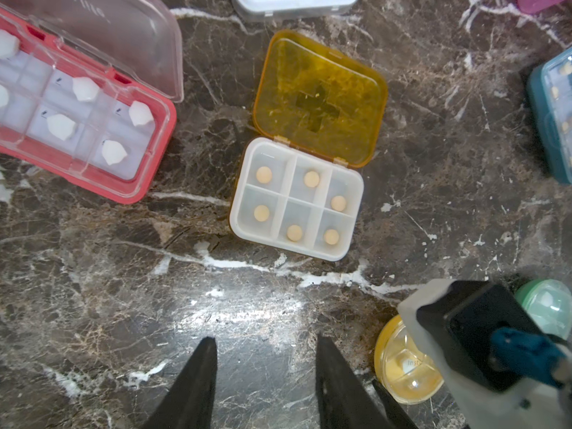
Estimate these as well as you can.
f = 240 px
**Question:** Does a push to the left in the image carry the white pillbox at pixel <296, 198> toward or away from the red pillbox at pixel <47, 104>?
A) away from B) toward
**Answer:** B) toward

**Question:** To line up the gripper with the red pillbox at pixel <47, 104>, which way, right or left, should the gripper be moved in the camera's view?
A) left B) right
**Answer:** A) left

